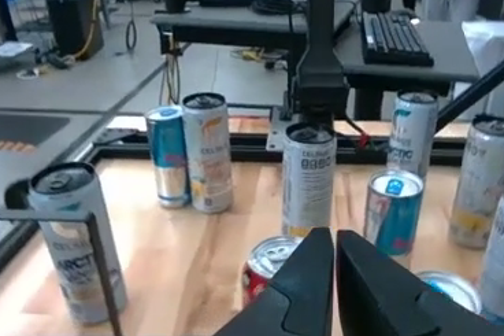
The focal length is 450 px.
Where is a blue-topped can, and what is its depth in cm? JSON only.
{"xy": [166, 117], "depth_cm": 56.6}
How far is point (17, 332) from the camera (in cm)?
43.1
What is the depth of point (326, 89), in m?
0.66
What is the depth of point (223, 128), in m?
0.57
